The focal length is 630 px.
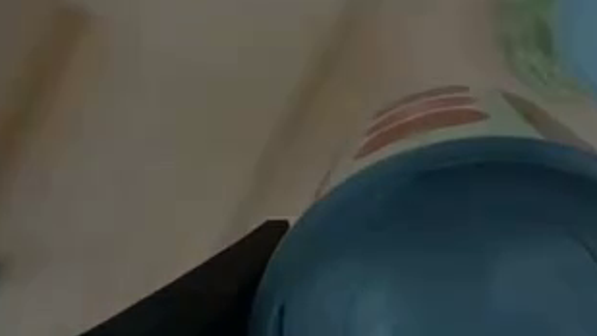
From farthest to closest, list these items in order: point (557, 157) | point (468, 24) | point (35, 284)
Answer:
point (35, 284), point (468, 24), point (557, 157)

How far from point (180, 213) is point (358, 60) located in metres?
0.082

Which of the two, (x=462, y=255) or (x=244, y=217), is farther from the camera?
(x=244, y=217)

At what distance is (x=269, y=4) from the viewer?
218 millimetres

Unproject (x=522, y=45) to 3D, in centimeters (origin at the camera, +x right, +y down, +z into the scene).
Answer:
(8.1, -4.5, 21.5)

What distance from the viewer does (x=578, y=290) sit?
0.085 m

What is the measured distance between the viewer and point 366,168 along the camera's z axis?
8.2cm

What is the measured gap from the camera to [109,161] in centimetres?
23.0

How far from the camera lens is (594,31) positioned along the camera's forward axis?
0.532 ft

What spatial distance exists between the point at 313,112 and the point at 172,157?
0.167 ft

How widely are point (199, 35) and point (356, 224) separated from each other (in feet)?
0.493

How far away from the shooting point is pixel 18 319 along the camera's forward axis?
0.243 metres

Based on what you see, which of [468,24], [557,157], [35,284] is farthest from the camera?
[35,284]

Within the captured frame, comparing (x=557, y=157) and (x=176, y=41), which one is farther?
(x=176, y=41)

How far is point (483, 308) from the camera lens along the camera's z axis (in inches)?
3.51

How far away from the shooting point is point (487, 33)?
0.708ft

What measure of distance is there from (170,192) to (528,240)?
16.5cm

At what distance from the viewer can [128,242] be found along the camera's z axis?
0.236 metres

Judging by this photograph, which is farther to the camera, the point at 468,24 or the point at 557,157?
the point at 468,24

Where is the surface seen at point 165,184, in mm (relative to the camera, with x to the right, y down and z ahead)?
(-45, 6, 231)

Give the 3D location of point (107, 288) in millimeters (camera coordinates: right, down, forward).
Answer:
(-65, 42, 239)
